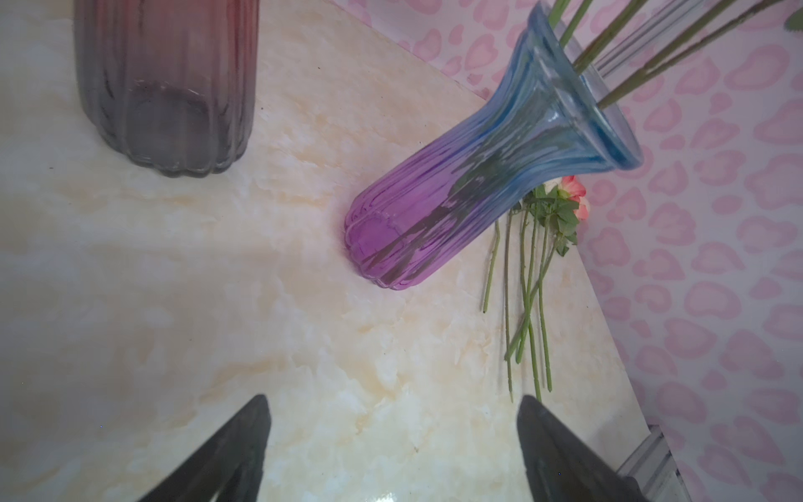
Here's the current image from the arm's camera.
Input: To point the jaws dead-on at the purple vase @ 435,217, how much should they move horizontally and vertically in the gripper's own frame?
Output: right by 3.7 centimeters, up by 1.1 centimeters
